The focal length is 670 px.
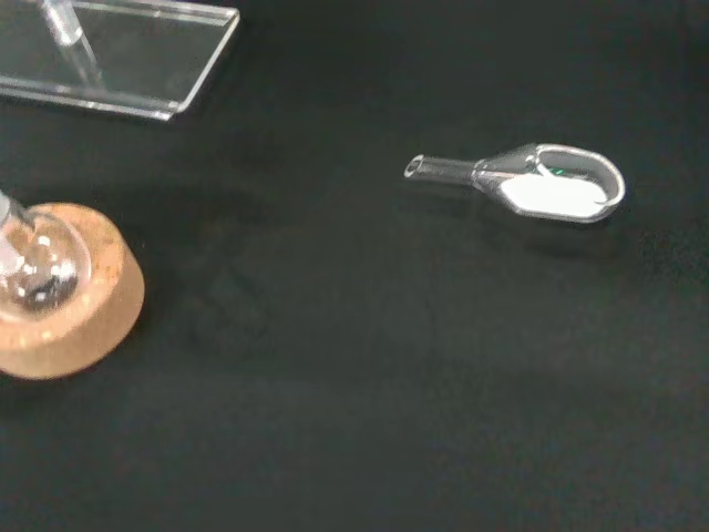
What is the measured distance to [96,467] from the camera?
0.922 feet

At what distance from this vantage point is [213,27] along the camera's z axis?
0.438 meters

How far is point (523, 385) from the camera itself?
0.290 m

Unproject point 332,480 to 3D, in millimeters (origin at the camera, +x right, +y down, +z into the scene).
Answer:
(-10, 86, 272)

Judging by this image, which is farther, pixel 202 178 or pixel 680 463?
pixel 202 178

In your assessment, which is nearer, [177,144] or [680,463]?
[680,463]

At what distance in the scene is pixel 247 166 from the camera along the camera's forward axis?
14.66 inches

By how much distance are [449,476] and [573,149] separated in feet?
0.578

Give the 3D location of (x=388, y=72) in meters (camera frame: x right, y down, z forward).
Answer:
(0.018, -0.118, 0.410)

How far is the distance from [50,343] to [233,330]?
76 mm

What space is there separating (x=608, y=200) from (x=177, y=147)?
0.232 meters

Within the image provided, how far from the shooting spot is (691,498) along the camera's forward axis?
0.261m

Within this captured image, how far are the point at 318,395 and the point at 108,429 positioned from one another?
90 millimetres

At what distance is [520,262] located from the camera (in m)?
0.326

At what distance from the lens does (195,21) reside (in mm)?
443

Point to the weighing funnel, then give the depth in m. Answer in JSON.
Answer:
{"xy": [530, 181], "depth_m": 0.340}

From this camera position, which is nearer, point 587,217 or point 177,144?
point 587,217

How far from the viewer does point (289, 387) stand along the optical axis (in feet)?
0.971
